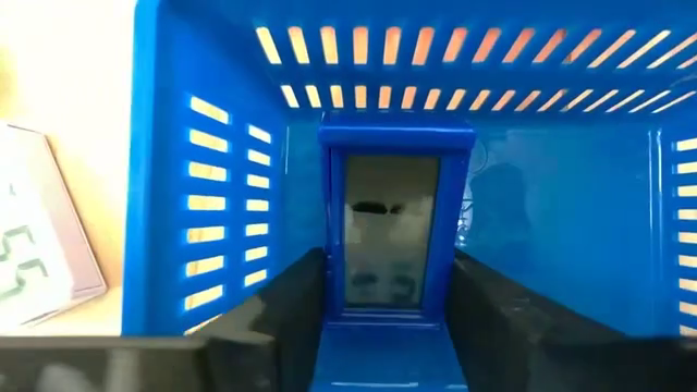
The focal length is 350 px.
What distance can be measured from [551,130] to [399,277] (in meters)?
0.074

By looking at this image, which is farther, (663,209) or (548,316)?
(663,209)

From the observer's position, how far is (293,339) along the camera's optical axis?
6.5cm

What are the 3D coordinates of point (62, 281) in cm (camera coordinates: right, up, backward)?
(-8.9, -2.5, -10.8)

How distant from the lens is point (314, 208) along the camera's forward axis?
0.402ft

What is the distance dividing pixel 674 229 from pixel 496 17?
3.93 inches

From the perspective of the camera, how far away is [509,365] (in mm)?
67

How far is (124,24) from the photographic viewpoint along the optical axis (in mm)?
126

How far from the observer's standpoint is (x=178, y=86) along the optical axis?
2.76 inches

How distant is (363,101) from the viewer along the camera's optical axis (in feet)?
0.366

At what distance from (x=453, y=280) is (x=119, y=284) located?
0.112m

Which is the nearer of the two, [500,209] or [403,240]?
[403,240]

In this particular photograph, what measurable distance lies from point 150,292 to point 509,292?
7.2 cm

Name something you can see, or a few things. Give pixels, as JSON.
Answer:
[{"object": "grey window", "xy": [392, 217]}]

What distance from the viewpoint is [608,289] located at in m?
0.116

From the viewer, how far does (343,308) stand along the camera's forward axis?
0.100 m

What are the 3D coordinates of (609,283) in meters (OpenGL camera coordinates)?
(0.086, -0.028, -0.116)
